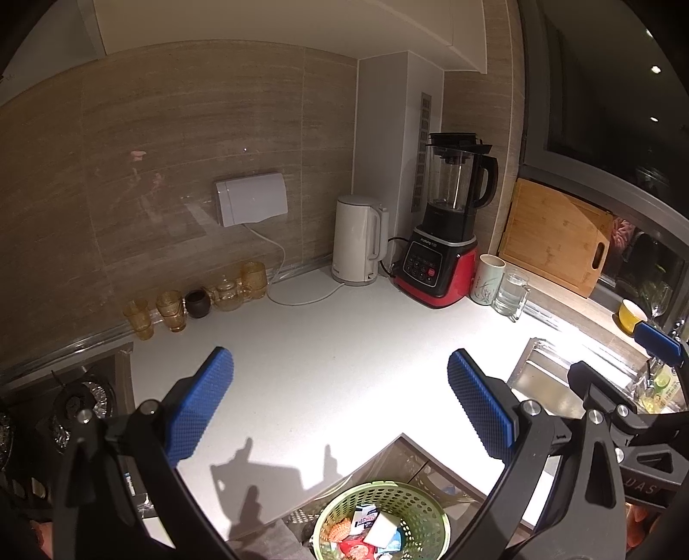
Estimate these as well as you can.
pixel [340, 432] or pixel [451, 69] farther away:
Pixel [451, 69].
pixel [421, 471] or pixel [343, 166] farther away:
Pixel [343, 166].
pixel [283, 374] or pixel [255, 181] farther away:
Pixel [255, 181].
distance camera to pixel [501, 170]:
25.1in.
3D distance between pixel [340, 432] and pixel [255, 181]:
23.7in.
